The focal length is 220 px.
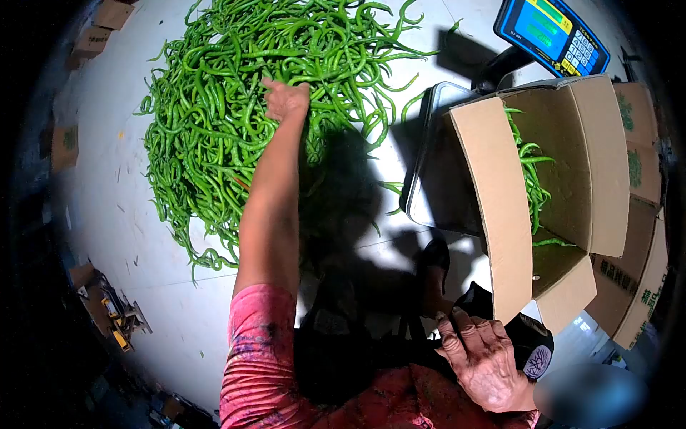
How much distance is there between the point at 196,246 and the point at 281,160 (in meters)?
0.616

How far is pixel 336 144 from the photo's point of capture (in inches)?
20.50

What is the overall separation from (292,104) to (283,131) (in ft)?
0.275

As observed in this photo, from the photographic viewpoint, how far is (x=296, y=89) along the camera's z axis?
35.8cm

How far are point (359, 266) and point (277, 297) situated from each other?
445 millimetres

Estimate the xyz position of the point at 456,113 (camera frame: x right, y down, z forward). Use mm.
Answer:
(106, -103, 182)

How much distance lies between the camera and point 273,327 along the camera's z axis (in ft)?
0.602

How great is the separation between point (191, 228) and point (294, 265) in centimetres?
63.5

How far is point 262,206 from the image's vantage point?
24.0 centimetres

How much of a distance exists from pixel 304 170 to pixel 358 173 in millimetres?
138

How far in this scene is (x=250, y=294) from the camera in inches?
7.74

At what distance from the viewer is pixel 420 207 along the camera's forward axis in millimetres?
481

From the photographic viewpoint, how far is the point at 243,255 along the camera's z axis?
225 millimetres

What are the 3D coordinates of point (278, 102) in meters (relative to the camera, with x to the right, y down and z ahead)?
(-0.137, -0.219, 0.366)

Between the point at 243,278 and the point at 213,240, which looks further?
the point at 213,240

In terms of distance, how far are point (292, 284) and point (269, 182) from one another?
0.408 ft

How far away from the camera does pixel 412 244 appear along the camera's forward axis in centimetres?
60.6

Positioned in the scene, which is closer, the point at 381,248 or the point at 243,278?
the point at 243,278

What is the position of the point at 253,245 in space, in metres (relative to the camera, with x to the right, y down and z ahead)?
(-0.104, 0.031, 0.223)

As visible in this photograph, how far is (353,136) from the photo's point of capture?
0.511 meters
